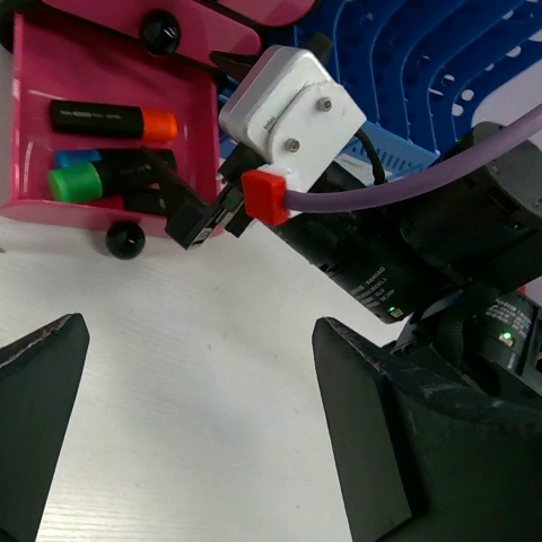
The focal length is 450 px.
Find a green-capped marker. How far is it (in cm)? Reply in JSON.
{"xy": [76, 181], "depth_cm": 30.8}
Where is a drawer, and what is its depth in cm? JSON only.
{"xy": [64, 208], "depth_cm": 30.2}
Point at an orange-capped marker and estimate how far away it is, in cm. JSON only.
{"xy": [110, 120], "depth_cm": 35.1}
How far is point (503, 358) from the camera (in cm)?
22.3
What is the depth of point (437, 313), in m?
0.244
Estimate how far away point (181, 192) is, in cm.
27.6
